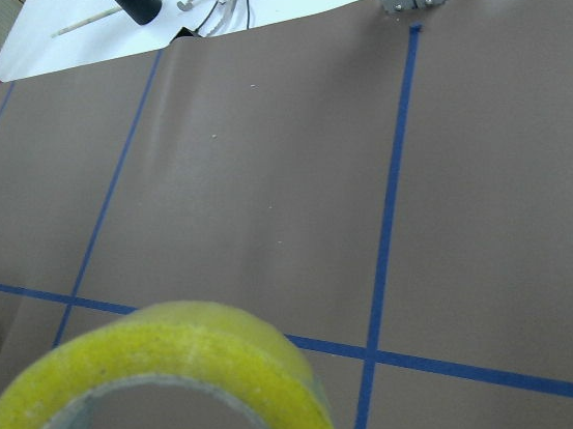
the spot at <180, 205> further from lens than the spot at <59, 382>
Yep.
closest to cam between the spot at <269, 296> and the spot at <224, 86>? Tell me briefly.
Looks like the spot at <269, 296>.
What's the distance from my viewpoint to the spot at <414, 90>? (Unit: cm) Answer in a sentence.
It's about 49.1 centimeters away.
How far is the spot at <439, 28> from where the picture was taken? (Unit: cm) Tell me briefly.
About 50.8 centimeters from the camera.
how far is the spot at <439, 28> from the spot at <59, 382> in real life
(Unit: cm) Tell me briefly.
Somewhere around 51.2 centimeters.
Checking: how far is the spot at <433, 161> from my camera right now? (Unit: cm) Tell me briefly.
About 45.0 centimeters from the camera.
